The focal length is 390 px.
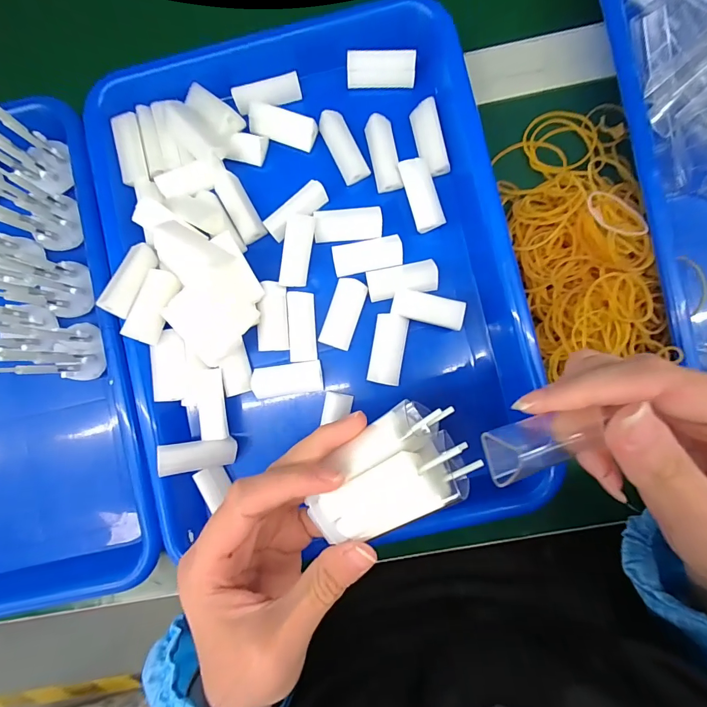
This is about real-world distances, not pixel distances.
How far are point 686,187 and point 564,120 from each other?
0.301 ft

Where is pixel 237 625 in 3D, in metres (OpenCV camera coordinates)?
(-0.047, 0.111, 0.158)

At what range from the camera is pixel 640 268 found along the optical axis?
24.2cm

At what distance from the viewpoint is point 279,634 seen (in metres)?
0.150

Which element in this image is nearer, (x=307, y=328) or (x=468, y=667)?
(x=468, y=667)

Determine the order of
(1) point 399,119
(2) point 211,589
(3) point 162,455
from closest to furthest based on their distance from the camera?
(2) point 211,589 → (3) point 162,455 → (1) point 399,119

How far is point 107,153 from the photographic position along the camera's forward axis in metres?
0.254

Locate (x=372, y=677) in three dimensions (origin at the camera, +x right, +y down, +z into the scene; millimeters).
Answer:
(9, 148, 179)

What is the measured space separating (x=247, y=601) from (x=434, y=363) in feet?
0.558

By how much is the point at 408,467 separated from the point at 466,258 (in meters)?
0.163

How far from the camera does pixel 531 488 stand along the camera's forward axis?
0.765 ft

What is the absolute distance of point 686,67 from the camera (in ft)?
0.780

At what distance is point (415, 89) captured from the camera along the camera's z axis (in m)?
0.264

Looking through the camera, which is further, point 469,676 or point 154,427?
point 154,427

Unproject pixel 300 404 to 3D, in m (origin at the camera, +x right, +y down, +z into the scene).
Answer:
(-0.036, 0.035, 0.263)

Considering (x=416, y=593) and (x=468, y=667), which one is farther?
(x=416, y=593)

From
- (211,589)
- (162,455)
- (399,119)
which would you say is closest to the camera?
(211,589)

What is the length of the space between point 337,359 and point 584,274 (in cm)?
16.3

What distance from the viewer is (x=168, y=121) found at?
0.806ft

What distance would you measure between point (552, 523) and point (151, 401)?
10.65 inches

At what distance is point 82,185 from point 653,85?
37.7 cm

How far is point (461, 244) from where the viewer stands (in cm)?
26.0

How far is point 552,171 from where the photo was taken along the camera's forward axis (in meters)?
0.264
